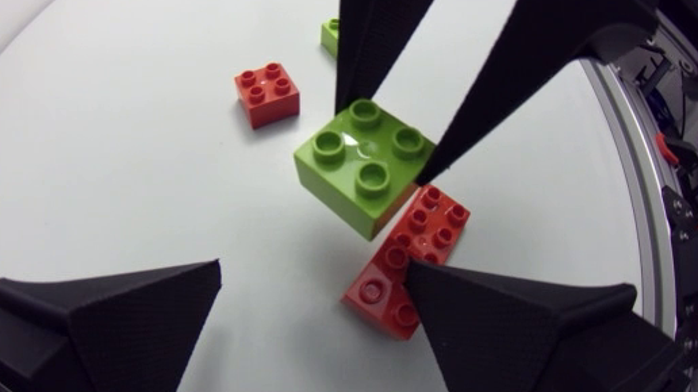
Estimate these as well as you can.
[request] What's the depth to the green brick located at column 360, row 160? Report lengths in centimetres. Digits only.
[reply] 8.5
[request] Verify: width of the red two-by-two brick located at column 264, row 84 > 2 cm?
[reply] yes
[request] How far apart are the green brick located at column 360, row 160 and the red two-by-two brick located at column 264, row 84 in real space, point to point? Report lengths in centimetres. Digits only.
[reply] 11.1
